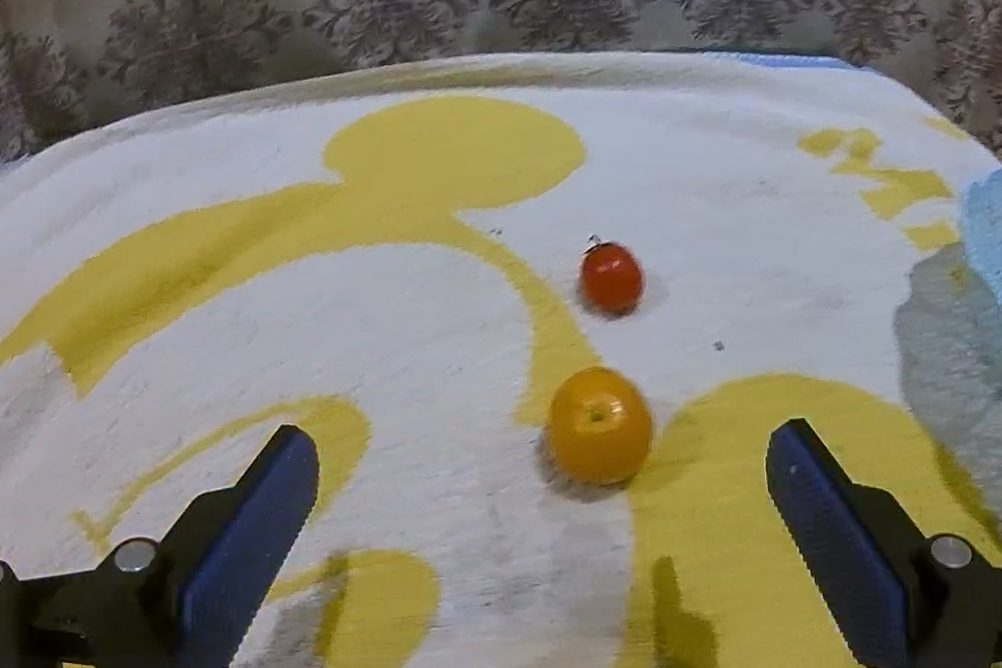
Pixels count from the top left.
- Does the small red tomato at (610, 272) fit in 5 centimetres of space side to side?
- yes
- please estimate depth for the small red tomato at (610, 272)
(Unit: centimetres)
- about 23.7 centimetres
